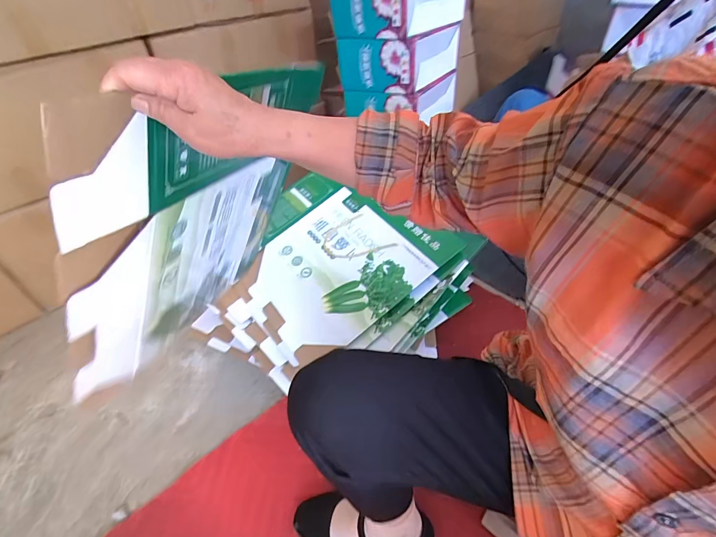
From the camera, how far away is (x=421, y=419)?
0.386 meters

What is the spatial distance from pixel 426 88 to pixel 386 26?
0.215m

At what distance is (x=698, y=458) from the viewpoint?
0.688ft

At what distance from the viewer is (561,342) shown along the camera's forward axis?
253 mm

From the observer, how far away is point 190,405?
0.850 metres

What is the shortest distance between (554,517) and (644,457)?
0.172 metres

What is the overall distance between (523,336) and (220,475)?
63.7 cm

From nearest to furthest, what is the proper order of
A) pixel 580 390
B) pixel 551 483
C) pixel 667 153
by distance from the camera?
1. pixel 667 153
2. pixel 580 390
3. pixel 551 483

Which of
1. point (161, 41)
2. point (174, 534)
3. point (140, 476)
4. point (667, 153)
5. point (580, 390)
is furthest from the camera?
point (161, 41)

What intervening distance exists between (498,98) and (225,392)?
1863 mm

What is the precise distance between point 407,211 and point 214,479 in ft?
2.197

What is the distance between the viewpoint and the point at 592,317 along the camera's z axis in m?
0.229

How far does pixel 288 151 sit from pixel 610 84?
24.4cm

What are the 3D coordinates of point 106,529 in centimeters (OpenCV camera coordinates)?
(-47.9, 49.6, 67.6)

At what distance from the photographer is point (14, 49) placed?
845 mm

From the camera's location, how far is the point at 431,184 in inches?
14.09

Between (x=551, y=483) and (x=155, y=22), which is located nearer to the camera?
(x=551, y=483)

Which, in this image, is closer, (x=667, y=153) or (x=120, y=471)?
(x=667, y=153)

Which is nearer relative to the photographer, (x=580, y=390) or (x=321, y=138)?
(x=580, y=390)

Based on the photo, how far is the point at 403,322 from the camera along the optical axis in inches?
30.18

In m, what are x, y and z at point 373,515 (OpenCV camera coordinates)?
(0.021, 0.340, 0.489)

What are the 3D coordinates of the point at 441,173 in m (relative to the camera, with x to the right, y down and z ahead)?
(0.083, -0.094, 0.351)

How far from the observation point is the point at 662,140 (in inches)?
7.59
